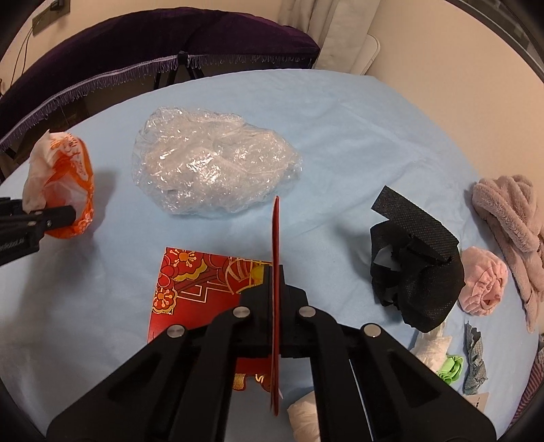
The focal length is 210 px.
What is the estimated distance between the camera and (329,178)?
0.218 metres

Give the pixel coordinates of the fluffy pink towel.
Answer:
(510,218)

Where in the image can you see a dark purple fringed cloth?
(136, 44)

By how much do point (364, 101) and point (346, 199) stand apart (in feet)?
1.034

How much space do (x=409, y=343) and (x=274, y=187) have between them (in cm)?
19.1

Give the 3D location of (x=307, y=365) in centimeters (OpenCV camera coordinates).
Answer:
(2.6, 10.6, 12.1)

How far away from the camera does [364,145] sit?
0.269m

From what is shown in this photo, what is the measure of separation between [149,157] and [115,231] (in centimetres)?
7.5

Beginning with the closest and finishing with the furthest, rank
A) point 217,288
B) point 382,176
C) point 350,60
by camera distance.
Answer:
point 217,288 → point 382,176 → point 350,60

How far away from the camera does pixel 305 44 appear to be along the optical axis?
0.529m

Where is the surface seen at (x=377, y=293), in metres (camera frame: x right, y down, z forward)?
(0.090, 0.065, 0.155)

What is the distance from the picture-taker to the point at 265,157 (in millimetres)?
162

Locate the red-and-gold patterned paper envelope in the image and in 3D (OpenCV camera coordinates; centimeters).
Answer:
(204, 289), at (-4.2, 4.4, 11.9)

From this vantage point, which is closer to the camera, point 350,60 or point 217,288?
point 217,288

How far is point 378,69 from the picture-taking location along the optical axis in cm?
57.8

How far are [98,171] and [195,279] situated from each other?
0.623 feet

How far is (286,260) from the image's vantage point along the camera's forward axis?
0.162 metres

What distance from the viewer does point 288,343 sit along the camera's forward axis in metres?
0.066

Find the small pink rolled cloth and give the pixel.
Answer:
(483, 286)

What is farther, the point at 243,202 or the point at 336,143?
the point at 336,143

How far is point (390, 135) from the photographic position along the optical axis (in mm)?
309
